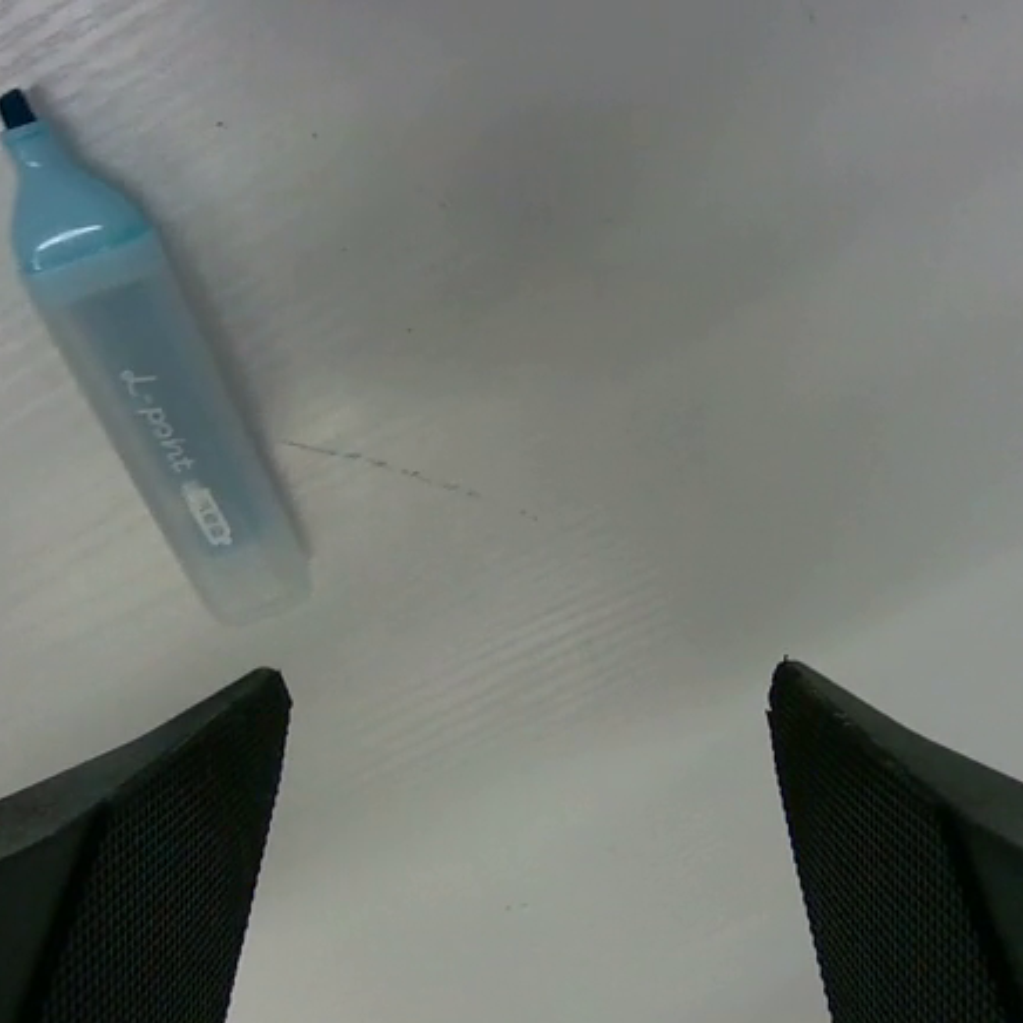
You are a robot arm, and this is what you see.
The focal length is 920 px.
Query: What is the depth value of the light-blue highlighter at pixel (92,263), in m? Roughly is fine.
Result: approx. 0.15 m
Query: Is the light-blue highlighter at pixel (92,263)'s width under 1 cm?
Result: nope
